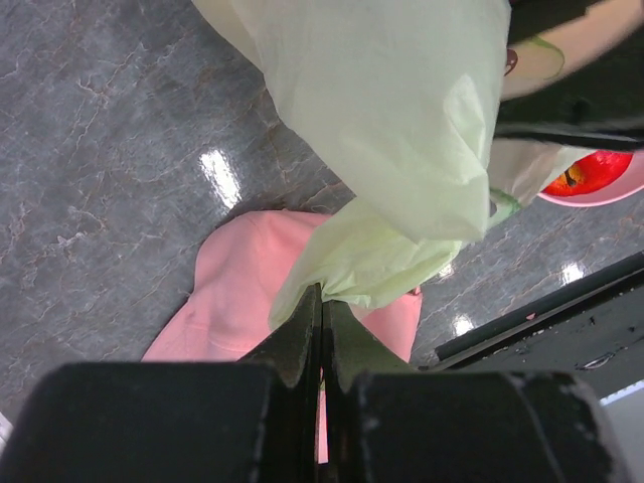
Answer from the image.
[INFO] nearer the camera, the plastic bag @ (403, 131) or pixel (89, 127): the plastic bag @ (403, 131)
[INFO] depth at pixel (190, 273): 31 cm
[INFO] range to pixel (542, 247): 36 cm
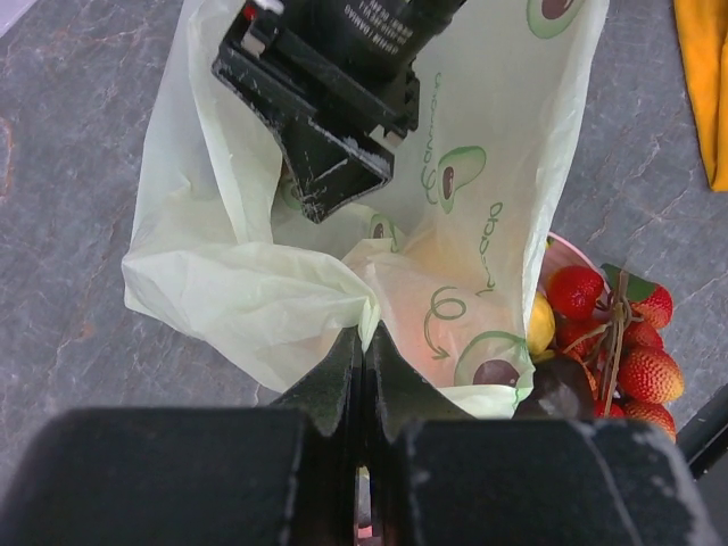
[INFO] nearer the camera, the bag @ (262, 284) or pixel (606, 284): the bag @ (262, 284)
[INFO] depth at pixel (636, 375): 29 cm
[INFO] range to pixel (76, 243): 42 cm
